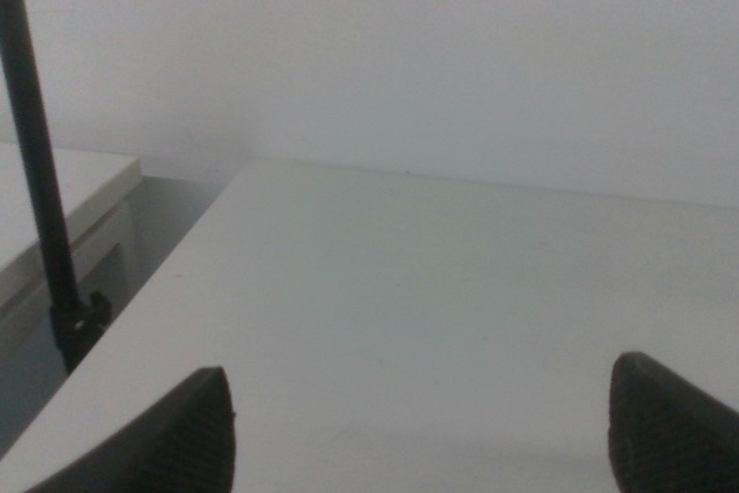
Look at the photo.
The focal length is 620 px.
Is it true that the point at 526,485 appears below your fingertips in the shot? yes
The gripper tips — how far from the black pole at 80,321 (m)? 0.418
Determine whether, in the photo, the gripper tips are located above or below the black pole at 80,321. below
